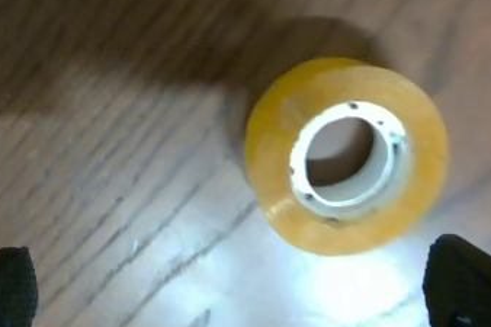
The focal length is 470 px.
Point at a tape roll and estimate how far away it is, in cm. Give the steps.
Location: (336, 220)
Endpoints: (246, 156), (446, 156)
Size in pixels = 446 − 246 = 200 px
Real size ≈ 5.5 cm
Depth = focal length × real size ÷ size in pixels = 470 × 5.5 ÷ 200 = 12.9 cm
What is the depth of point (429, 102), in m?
0.126
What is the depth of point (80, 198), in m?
0.142
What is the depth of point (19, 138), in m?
0.137
